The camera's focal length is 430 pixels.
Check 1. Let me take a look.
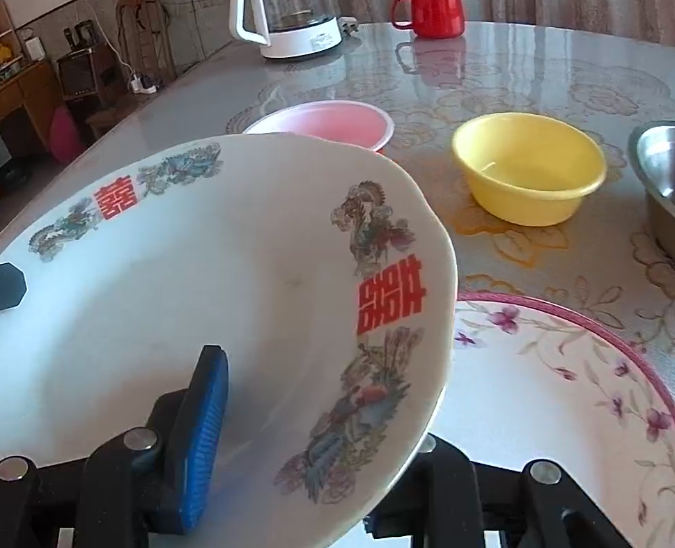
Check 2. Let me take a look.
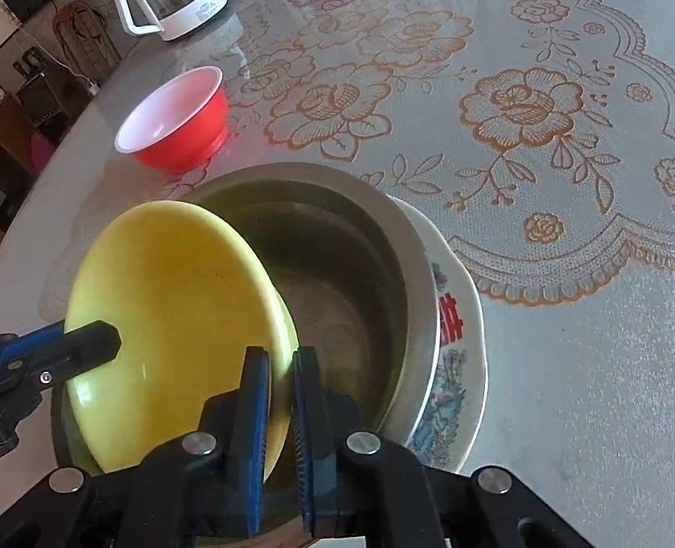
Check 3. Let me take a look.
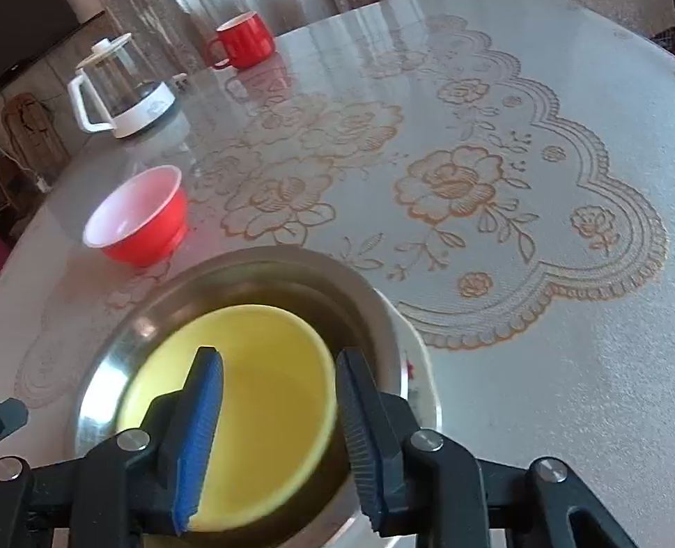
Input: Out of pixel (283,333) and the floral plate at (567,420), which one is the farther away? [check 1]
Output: The floral plate at (567,420).
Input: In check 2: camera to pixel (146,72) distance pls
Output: It's 23.0 in away.
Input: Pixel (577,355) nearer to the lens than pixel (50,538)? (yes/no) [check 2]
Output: No
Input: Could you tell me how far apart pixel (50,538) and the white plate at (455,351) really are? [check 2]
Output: About 5.3 in.
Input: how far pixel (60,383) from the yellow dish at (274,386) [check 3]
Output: That's roughly 9.9 in.
